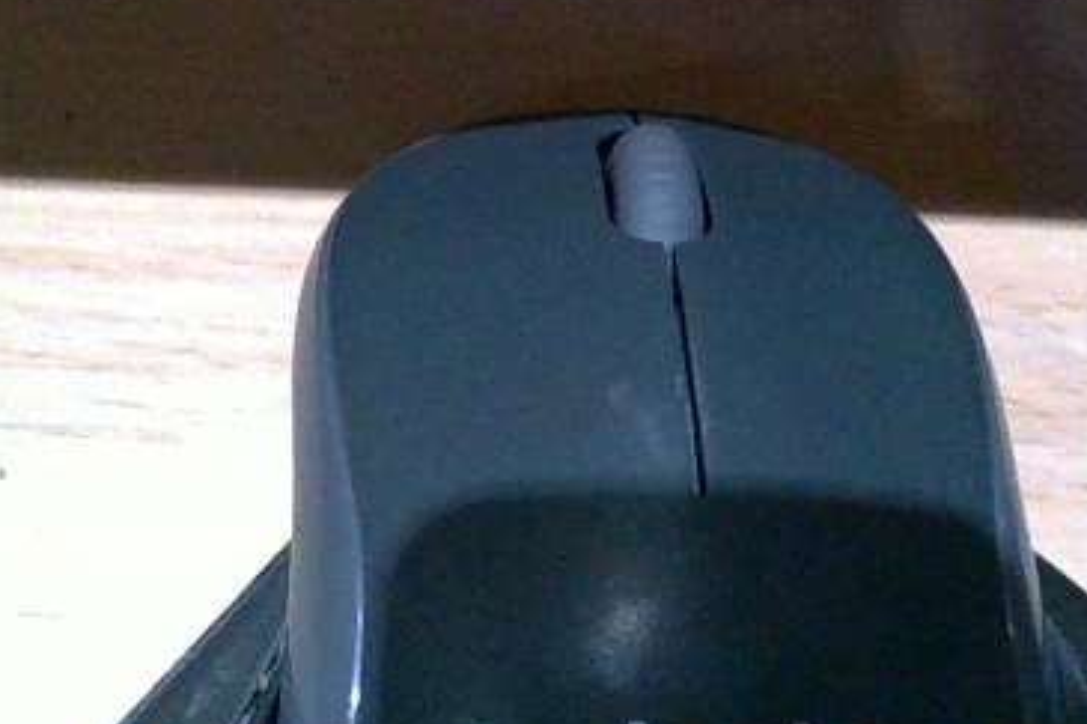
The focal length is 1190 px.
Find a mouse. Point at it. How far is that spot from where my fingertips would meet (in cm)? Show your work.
Where the fingertips would meet: pixel (636, 569), depth ≈ 10.0 cm
Mouse: pixel (671, 692), depth ≈ 7.4 cm
Forward = object depth − fingertip depth = 7.4 − 10.0 = -2.6 cm
Right of the fingertips ≈ 0.0 cm
Down from the fingertips ≈ 0.2 cm
Total distance = √(forward² + right² + down²) = √((-2.6)² + 0.0² + 0.2²) = 2.6 cm
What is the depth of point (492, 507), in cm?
8.0
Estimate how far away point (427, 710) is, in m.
0.074
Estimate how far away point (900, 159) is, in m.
0.130
